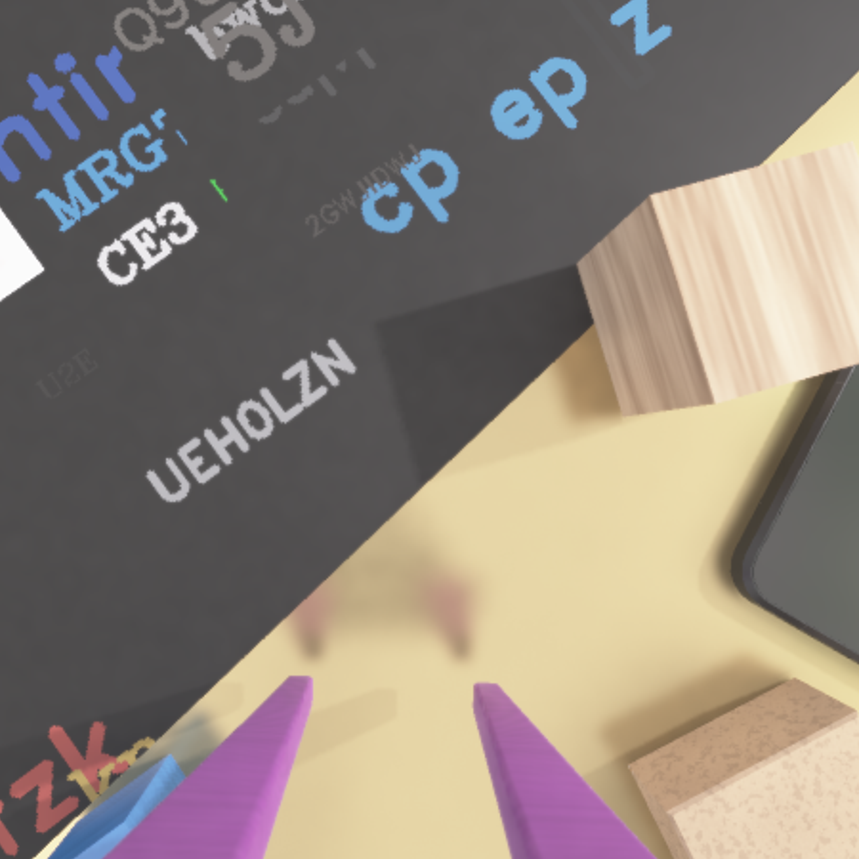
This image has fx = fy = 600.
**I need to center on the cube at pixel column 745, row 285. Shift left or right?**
Right

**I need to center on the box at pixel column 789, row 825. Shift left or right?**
Right

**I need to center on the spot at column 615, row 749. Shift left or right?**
Right

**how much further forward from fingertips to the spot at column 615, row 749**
0.7 in

